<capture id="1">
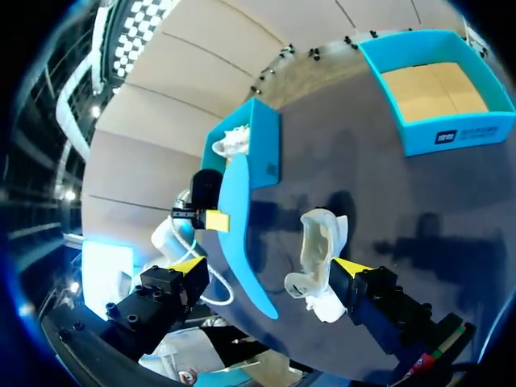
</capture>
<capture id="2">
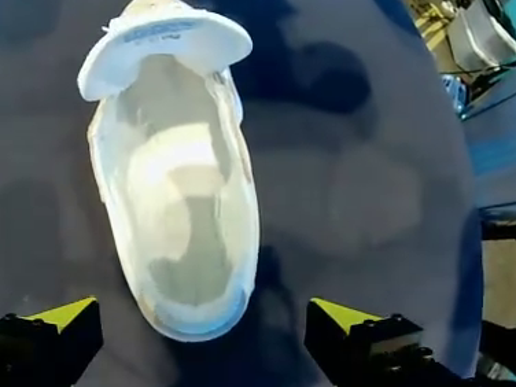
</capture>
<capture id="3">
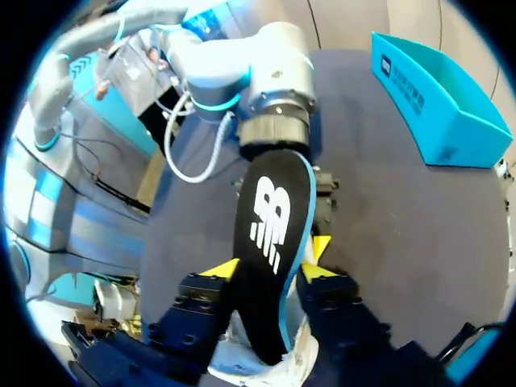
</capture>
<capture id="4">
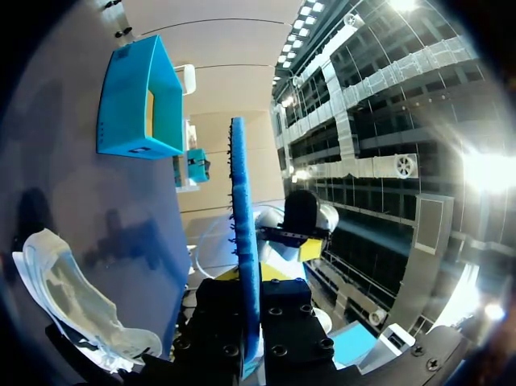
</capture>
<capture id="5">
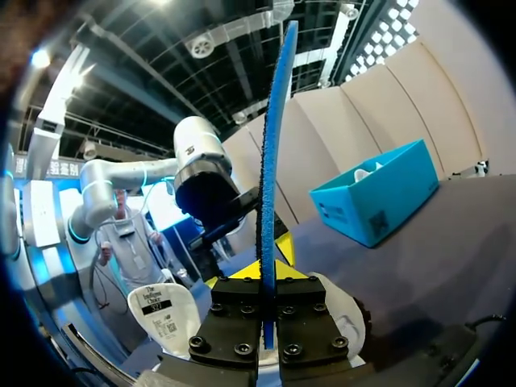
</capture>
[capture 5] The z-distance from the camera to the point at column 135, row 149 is 4.250 m.
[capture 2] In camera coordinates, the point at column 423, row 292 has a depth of 0.281 m.
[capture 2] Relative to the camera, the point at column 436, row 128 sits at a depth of 0.316 m.
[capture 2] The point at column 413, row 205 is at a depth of 0.290 m.
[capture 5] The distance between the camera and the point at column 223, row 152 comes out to 0.282 m.
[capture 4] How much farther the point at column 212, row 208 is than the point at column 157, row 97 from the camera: 1.744 m.
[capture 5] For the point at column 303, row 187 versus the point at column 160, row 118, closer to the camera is the point at column 303, row 187.
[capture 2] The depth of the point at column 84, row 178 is 0.224 m.
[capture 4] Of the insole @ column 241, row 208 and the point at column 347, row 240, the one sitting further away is the point at column 347, row 240.
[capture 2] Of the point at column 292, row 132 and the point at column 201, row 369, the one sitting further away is the point at column 292, row 132.
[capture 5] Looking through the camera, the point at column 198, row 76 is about 3.289 m away.
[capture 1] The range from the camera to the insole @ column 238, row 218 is 0.196 m.
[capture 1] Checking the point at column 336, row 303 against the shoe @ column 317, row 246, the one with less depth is the point at column 336, row 303.
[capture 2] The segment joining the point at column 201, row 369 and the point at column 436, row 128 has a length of 0.377 m.
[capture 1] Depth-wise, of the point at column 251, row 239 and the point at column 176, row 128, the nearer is the point at column 251, row 239.
